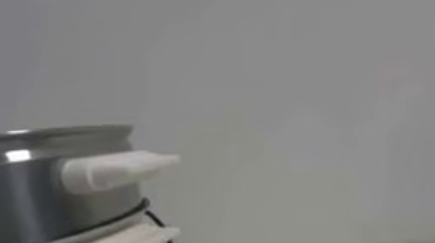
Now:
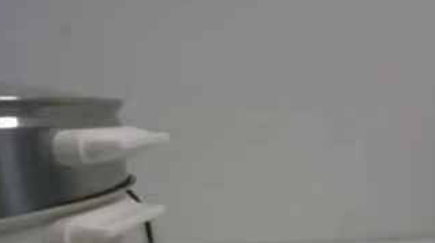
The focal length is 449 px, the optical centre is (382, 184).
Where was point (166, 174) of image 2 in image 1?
[185, 194]
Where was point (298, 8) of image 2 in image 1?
[304, 20]
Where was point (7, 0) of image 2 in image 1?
[25, 38]
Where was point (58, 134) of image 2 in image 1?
[66, 164]
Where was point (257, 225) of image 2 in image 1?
[278, 240]
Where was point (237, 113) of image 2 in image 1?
[250, 130]
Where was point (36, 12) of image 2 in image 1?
[52, 47]
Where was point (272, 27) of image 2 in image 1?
[280, 41]
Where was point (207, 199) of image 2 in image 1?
[227, 217]
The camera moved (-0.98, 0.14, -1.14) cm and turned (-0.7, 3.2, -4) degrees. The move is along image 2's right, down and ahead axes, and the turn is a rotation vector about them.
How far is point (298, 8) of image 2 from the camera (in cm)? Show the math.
In image 1: (304, 20)
Lens distortion: small
Without the rotation = (304, 20) rotated by (0.7, -3.2, 4) degrees = (290, 6)
Shift in x = 290 − 298 = -8 px, too small to triangulate
Depth ≈ 61.4 cm
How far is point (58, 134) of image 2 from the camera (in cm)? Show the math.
In image 1: (66, 164)
Lens distortion: too large to triangulate
Depth ≈ 30.2 cm
